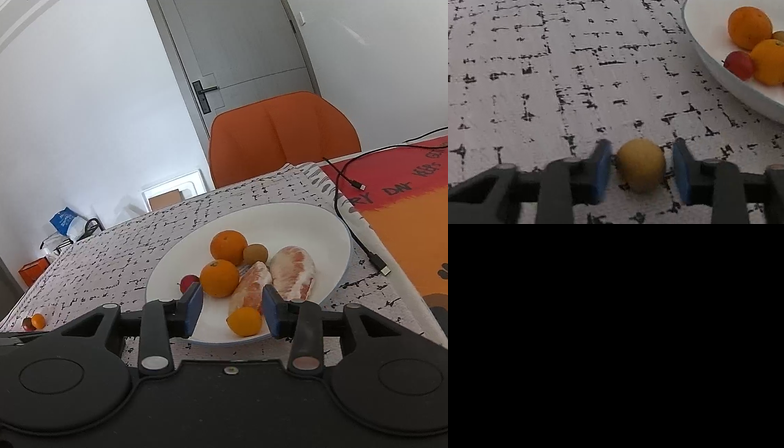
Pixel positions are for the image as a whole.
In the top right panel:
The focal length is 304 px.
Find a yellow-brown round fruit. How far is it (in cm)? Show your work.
Location: (640, 165)
Edge pixels: (620, 175), (664, 156)
Size in the image = √((664 − 620)² + (175 − 156)²) = 48 px
True size ≈ 2.4 cm
Depth = focal length × true size ÷ size in the image = 304 × 2.4 ÷ 48 = 15.2 cm
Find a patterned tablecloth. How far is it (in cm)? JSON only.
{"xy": [504, 32], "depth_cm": 24.2}
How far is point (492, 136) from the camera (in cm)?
16.5
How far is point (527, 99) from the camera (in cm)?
19.3
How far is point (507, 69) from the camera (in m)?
0.21
